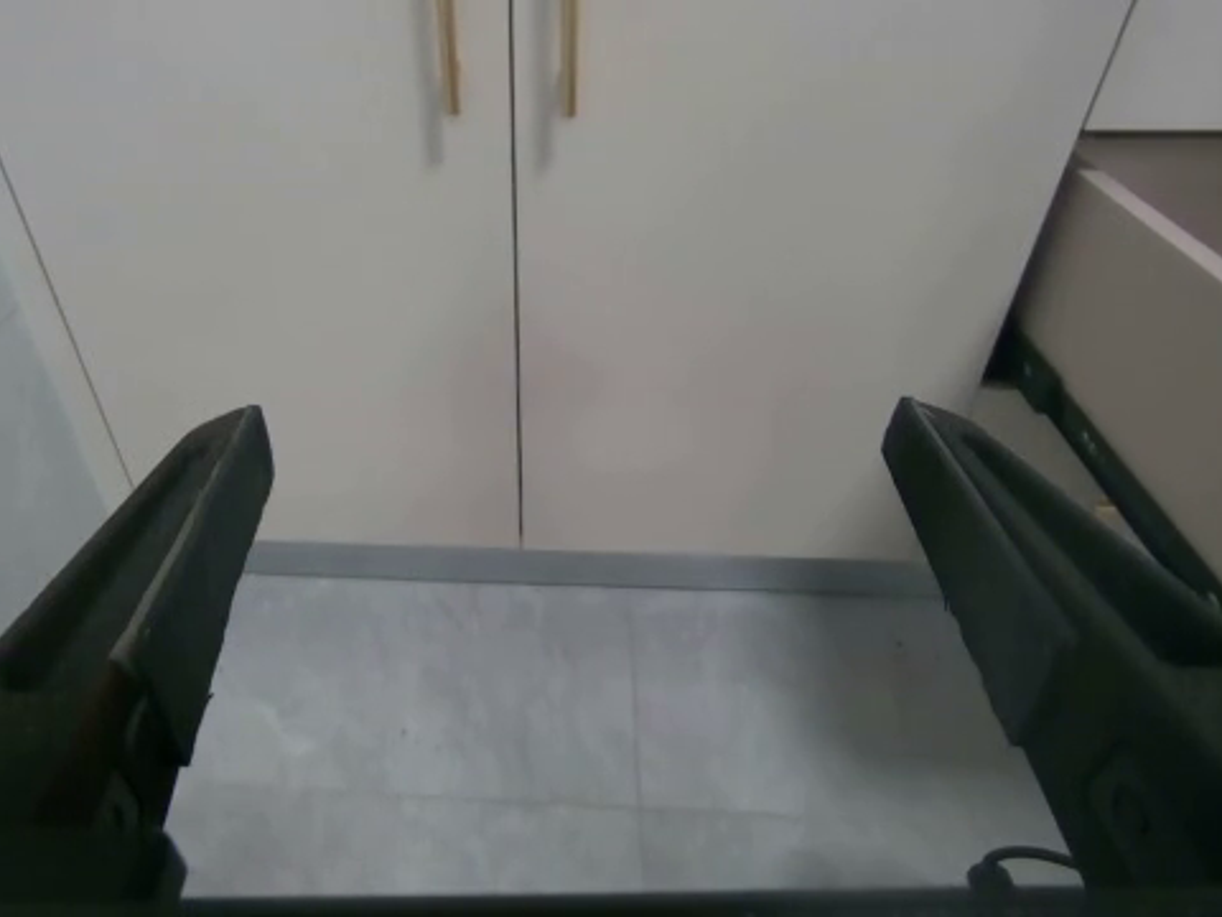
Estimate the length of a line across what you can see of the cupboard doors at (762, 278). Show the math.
Actual size ≈ 42.2 cm
Endpoints: (520, 278), (1017, 278)
Size in the image = 1017 − 520 = 497 px
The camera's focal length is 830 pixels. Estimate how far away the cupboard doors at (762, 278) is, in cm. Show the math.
Distance = focal length × actual size ÷ size in the image = 830 × 42.2 ÷ 497 = 70.5 cm
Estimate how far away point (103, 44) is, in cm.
59.8
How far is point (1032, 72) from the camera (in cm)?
58.9
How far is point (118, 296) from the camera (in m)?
0.733
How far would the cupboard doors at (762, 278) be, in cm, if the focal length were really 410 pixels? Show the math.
Distance = focal length × actual size ÷ size in the image = 410 × 42.2 ÷ 497 = 34.8 cm
